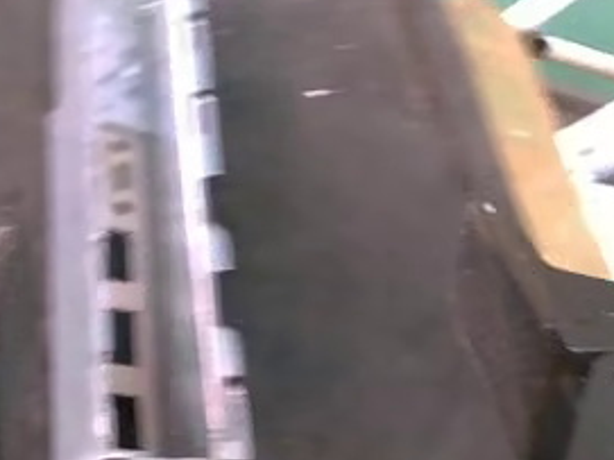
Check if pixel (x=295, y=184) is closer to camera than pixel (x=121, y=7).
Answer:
No.
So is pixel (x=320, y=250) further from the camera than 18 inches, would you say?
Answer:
No.
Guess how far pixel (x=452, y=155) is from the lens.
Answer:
The picture puts pixel (x=452, y=155) at a depth of 13.2 inches.
